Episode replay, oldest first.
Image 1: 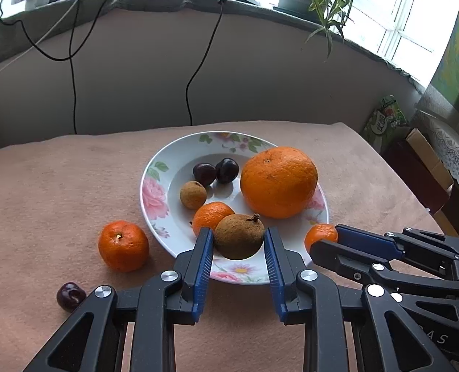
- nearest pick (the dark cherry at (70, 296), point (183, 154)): The dark cherry at (70, 296)
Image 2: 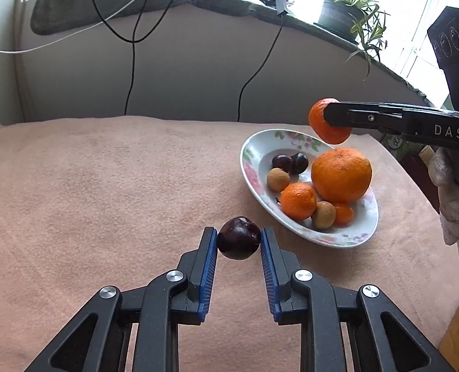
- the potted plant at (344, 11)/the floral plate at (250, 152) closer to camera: The floral plate
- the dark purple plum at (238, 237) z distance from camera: 11.2 centimeters
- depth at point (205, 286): 7.9 centimeters
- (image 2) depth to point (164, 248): 17.3 centimeters
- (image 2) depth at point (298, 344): 13.4 centimeters
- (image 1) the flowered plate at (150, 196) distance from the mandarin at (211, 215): 5.6 centimeters
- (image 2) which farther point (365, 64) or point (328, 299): Point (365, 64)
